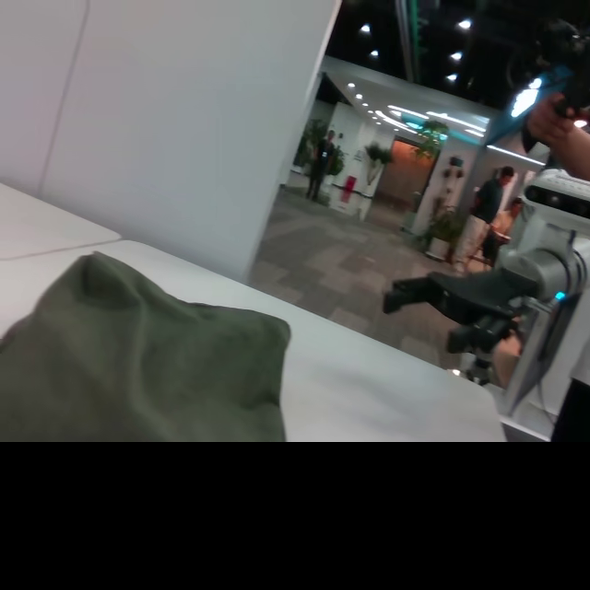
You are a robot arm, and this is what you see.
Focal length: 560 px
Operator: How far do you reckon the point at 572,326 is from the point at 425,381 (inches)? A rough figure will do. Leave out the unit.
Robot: 55
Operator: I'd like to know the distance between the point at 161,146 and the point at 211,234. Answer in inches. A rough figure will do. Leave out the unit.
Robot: 7
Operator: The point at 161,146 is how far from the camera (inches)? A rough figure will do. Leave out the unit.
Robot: 36
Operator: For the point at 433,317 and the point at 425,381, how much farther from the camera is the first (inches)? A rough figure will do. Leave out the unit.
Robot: 138
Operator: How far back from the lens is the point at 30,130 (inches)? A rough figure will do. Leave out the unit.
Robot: 38
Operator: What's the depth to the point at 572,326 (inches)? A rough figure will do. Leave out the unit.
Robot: 74
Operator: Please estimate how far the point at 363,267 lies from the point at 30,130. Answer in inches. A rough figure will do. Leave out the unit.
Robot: 171
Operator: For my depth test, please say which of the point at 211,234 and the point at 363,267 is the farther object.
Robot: point at 363,267
